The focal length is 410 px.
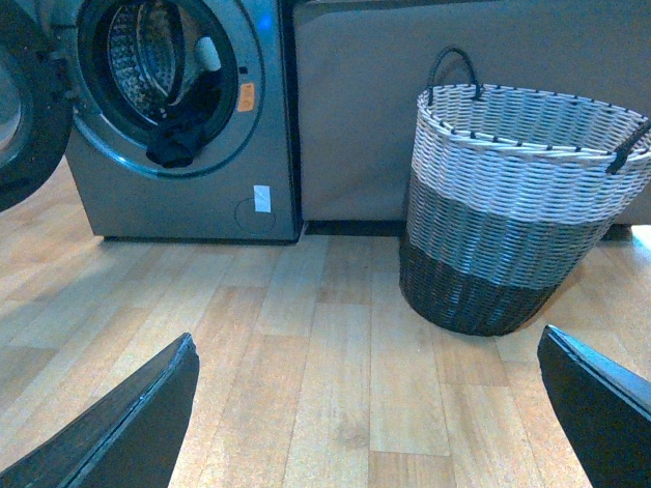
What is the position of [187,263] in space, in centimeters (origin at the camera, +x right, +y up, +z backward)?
(-38.1, -5.4, -113.5)

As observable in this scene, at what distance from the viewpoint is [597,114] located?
86.5 centimetres

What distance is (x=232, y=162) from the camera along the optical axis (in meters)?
1.042

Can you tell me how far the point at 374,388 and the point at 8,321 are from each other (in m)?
0.847

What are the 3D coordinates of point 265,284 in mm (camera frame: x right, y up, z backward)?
(-151, -102, -1045)

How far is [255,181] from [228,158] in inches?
3.50

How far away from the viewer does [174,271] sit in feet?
3.614

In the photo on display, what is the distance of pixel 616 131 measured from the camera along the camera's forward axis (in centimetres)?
83.4

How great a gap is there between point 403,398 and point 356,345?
6.07 inches

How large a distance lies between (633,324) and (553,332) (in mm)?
1016

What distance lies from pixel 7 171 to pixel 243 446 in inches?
30.83

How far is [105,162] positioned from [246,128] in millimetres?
402

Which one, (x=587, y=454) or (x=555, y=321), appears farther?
(x=555, y=321)

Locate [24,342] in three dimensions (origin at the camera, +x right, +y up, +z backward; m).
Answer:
(-0.650, -0.212, -0.879)

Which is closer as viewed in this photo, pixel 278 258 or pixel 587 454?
pixel 587 454

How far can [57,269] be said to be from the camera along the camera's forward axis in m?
1.124

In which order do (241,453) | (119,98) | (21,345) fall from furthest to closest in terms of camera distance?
(119,98) → (21,345) → (241,453)

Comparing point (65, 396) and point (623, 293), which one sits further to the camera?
point (623, 293)

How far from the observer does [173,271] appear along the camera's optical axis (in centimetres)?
110.2

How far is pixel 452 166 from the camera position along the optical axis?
0.721 m

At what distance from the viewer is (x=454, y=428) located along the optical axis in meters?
0.687

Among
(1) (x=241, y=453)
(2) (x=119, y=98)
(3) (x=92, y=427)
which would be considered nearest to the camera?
(3) (x=92, y=427)

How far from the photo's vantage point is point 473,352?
0.833 m
